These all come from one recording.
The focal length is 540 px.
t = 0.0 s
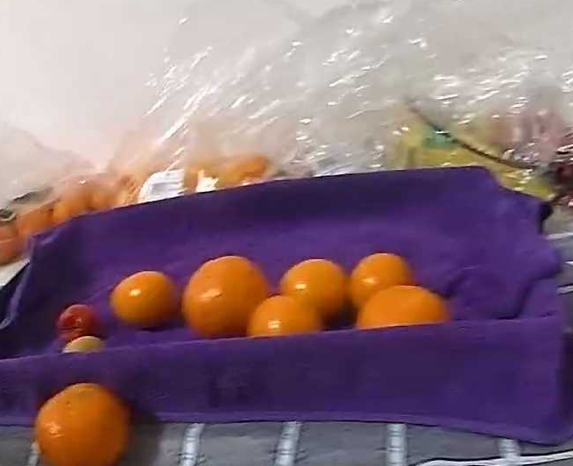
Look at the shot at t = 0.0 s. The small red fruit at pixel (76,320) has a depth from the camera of 29.7 cm.
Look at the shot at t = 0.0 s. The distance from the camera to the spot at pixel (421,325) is 19.7 cm.
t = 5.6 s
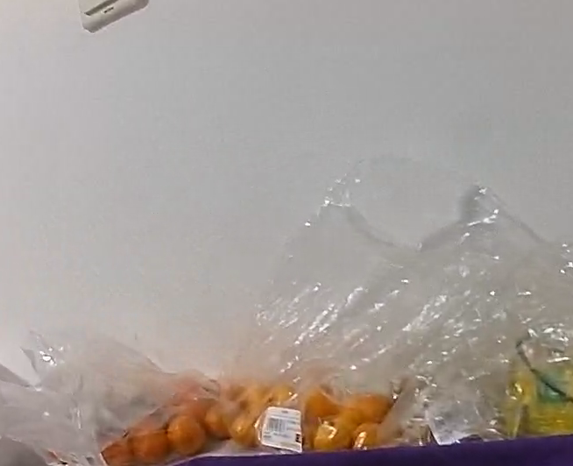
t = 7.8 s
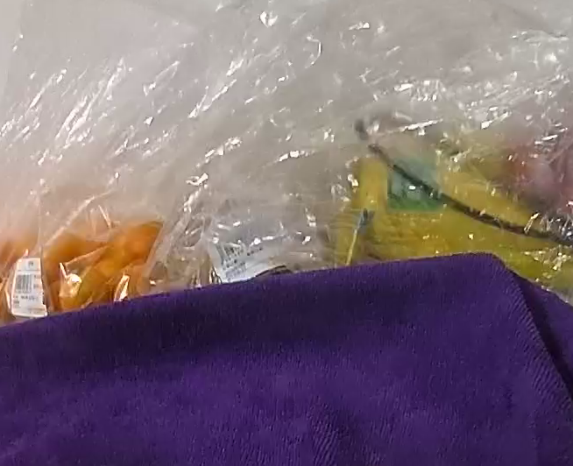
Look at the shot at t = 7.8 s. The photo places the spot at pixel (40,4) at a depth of 26.7 cm.
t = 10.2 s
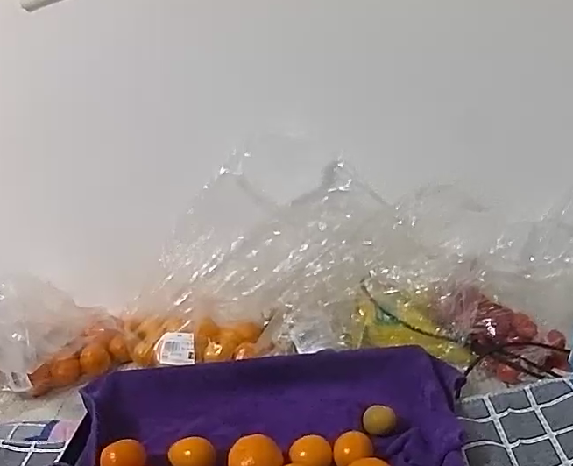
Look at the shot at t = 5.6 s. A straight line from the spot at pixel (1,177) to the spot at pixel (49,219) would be 11.1 cm long.
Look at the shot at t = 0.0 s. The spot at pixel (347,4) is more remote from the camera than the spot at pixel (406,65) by 6.3 cm.
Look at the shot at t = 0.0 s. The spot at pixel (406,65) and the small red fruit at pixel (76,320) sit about 30.6 cm from each other.
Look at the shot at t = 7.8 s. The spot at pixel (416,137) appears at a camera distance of 24.2 cm.
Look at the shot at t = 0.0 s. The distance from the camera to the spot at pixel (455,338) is 18.9 cm.
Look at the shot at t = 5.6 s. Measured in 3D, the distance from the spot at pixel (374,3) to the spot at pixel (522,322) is 31.9 cm.
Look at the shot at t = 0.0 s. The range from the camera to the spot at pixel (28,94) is 58.1 cm.
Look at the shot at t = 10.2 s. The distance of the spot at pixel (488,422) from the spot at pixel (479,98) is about 37.7 cm.
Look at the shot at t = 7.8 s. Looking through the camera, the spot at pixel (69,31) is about 28.4 cm away.
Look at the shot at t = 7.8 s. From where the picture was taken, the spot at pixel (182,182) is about 31.2 cm away.
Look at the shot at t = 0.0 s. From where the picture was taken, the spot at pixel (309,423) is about 20.7 cm away.
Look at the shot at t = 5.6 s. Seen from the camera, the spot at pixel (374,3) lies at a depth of 47.5 cm.
